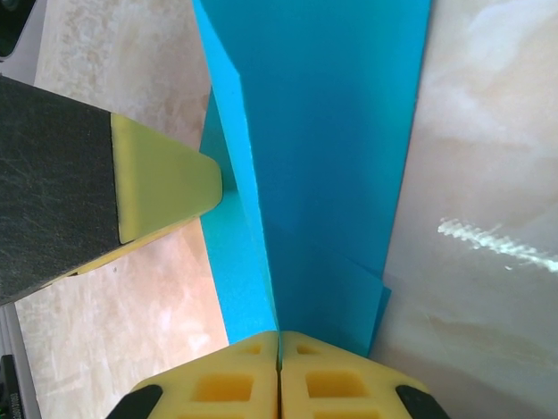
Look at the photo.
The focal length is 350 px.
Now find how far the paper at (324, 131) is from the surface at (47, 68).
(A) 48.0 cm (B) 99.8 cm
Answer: A
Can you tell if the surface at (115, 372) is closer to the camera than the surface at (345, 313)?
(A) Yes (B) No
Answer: B
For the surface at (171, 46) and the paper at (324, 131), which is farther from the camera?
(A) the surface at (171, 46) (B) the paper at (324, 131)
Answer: A
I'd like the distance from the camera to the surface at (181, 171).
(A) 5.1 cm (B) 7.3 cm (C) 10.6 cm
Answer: C
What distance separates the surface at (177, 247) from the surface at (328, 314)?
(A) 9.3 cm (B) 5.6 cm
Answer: A
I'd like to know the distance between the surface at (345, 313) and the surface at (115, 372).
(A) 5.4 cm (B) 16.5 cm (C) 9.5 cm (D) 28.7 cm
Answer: B
